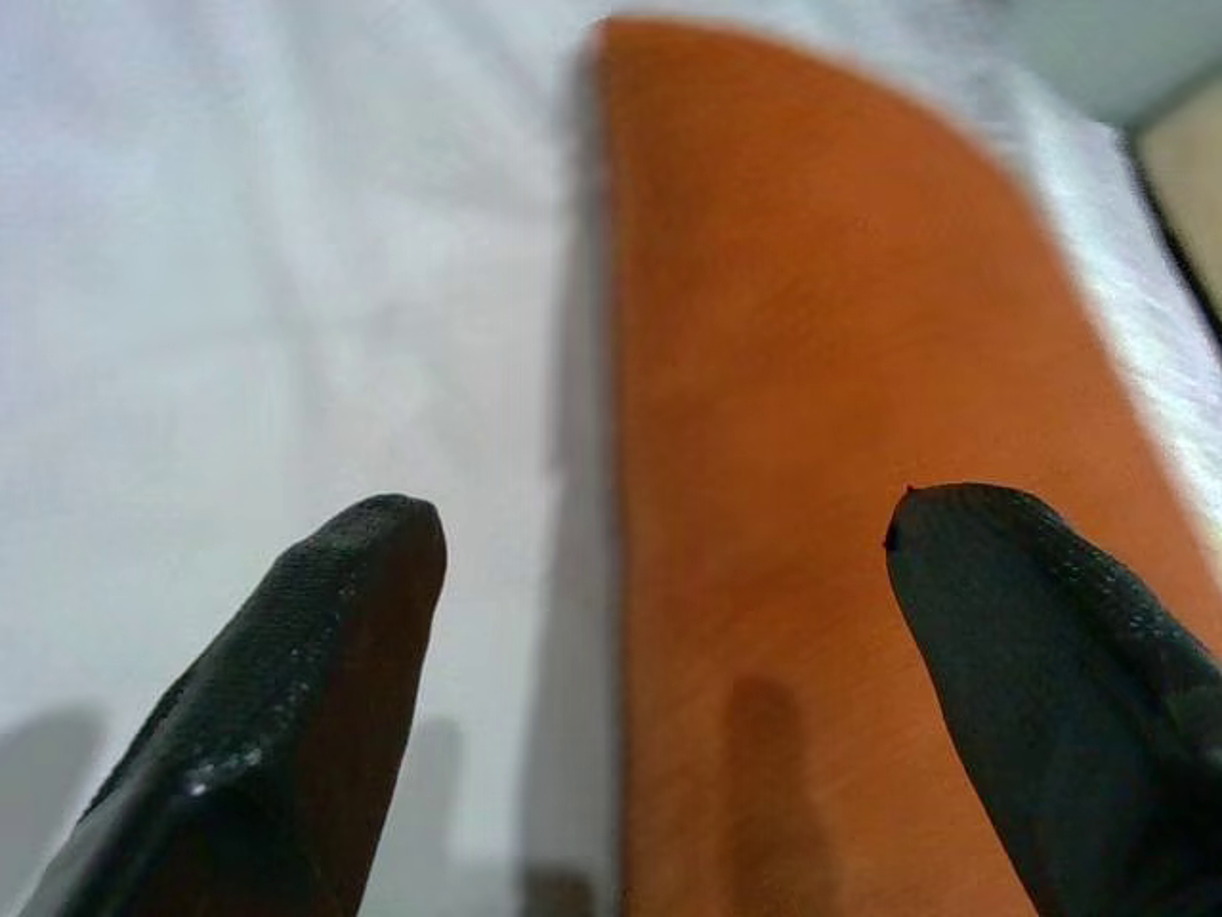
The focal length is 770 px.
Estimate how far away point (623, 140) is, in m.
0.331
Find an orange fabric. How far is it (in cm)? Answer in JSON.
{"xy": [850, 319], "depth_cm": 24.4}
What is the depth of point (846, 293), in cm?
25.1
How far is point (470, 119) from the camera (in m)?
0.299
